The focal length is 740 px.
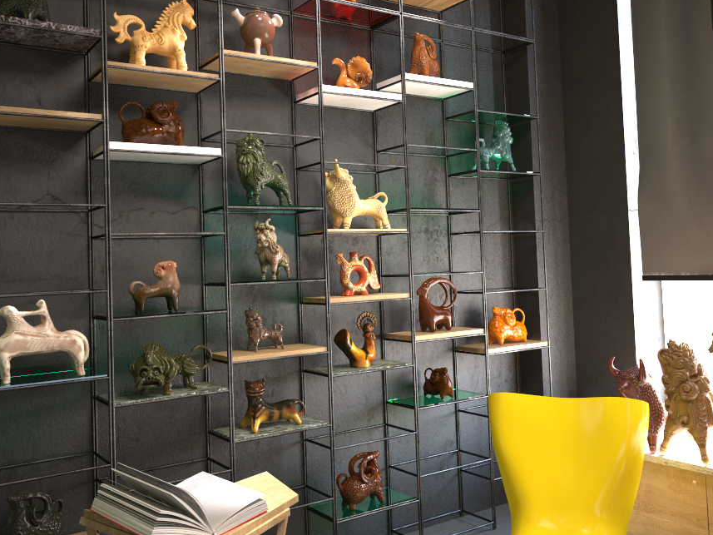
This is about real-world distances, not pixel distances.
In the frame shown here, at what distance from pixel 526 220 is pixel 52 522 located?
2.96 m

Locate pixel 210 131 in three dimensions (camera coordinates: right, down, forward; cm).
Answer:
(-68, -64, 344)

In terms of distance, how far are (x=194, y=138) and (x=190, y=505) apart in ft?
5.46

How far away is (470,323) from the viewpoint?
432 centimetres

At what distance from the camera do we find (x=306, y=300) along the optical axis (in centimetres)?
366

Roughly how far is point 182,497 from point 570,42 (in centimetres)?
349

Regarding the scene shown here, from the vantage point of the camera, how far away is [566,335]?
4.50 metres

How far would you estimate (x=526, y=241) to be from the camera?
4441mm

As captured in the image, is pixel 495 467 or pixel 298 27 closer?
pixel 298 27

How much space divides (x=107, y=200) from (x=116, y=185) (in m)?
0.31

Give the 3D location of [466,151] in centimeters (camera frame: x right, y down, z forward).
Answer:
(65, -69, 432)

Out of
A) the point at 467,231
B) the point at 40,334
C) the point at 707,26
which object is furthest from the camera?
the point at 467,231

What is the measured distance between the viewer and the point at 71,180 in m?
3.10

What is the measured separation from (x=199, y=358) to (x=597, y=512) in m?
1.81

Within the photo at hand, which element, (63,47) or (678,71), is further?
(678,71)

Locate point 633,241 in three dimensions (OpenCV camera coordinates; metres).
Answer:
(1.59, -0.15, 4.19)

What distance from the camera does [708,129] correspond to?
3724mm

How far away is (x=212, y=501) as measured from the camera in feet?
8.95

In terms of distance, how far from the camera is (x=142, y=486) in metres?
2.62

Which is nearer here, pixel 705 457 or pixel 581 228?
pixel 705 457

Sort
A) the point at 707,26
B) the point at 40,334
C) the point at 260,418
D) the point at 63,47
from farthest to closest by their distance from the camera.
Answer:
the point at 707,26, the point at 260,418, the point at 63,47, the point at 40,334

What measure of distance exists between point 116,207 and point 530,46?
104 inches

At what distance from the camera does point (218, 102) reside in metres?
3.46
